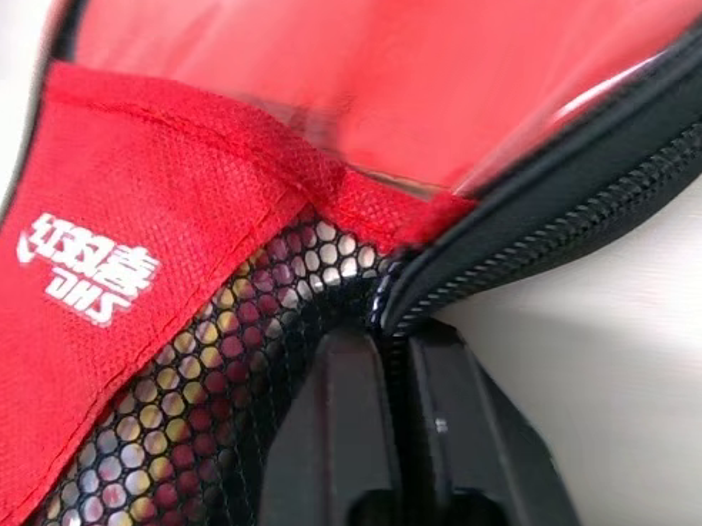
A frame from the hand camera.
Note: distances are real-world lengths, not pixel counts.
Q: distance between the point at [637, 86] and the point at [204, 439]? approx. 3.3 inches
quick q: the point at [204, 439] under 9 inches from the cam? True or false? true
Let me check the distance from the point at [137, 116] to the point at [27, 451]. approx. 3.0 inches
